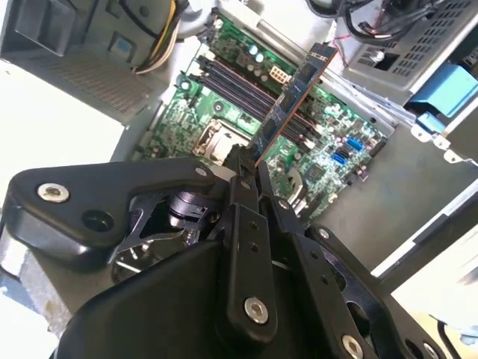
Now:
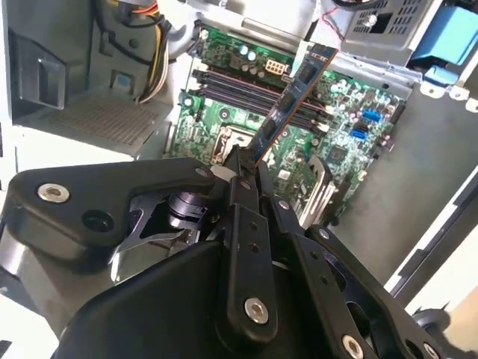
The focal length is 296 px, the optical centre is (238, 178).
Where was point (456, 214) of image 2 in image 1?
[413, 250]
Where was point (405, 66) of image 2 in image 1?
[403, 106]
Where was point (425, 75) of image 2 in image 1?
[418, 118]
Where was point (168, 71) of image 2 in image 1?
[173, 49]
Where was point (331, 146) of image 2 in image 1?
[312, 164]
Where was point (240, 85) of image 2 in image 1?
[241, 83]
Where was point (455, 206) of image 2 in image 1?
[414, 244]
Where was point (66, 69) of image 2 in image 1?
[75, 16]
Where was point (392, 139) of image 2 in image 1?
[367, 170]
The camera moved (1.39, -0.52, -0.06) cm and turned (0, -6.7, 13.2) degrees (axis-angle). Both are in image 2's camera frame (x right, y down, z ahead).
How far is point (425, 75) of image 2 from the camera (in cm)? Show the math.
Match in image 1: (418, 118)
Lens distortion: small
Without the rotation = (418, 118) rotated by (0, 6.7, -13.2) degrees = (448, 66)
Shift in x = 448 - 425 = 23 px
Pixels from centre = 448 - 238 = 210 px
Depth = (focal length * move right - pixels from centre * move ahead) / shift = (296 * 1.39 - 210 * (-0.06)) / 23 = (411.44 - (-12.6)) / 23 = 424.04 / 23 = 18.4 cm
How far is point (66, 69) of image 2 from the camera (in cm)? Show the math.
Match in image 1: (75, 16)
Lens distortion: small
Without the rotation = (75, 16) rotated by (0, 6.7, -13.2) degrees = (87, 61)
Shift in x = 87 - 66 = 21 px
Pixels from centre = 87 - 238 = -151 px
Depth = (focal length * move right - pixels from centre * move ahead) / shift = (296 * 1.39 - (-151) * (-0.06)) / 21 = (411.44 - 9.06) / 21 = 402.38 / 21 = 19.2 cm
